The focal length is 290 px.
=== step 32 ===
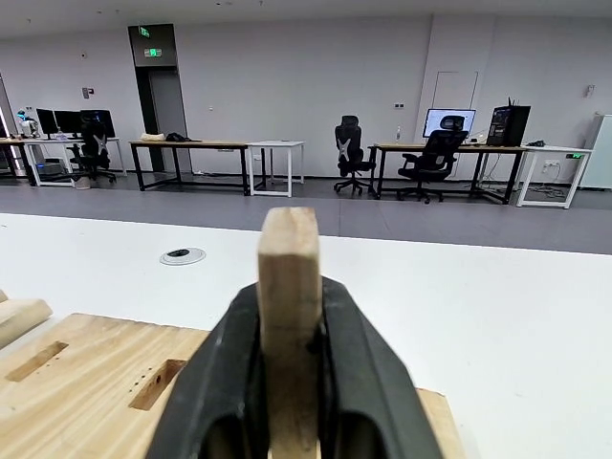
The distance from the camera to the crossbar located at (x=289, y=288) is 6.1 centimetres.
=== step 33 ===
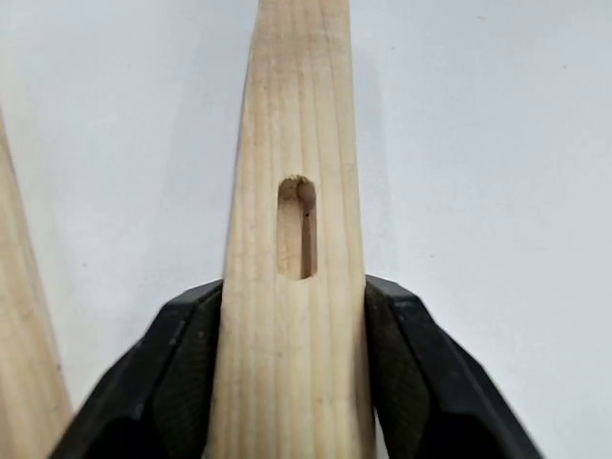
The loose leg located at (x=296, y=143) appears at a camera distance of 9.4 centimetres.
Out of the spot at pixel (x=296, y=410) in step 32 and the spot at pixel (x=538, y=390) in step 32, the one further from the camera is the spot at pixel (x=538, y=390) in step 32.
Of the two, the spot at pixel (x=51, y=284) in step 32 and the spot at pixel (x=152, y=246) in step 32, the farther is the spot at pixel (x=152, y=246) in step 32.
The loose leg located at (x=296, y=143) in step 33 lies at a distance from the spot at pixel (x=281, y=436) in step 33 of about 8.2 centimetres.
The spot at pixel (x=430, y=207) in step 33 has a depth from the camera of 11.4 centimetres.
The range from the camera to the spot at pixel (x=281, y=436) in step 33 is 6.8 centimetres.
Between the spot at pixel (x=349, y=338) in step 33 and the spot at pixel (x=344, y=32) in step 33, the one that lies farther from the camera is the spot at pixel (x=344, y=32) in step 33.
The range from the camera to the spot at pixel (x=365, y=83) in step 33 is 12.9 centimetres.
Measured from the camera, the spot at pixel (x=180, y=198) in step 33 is 11.3 centimetres away.
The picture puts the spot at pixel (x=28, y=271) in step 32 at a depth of 33.4 centimetres.
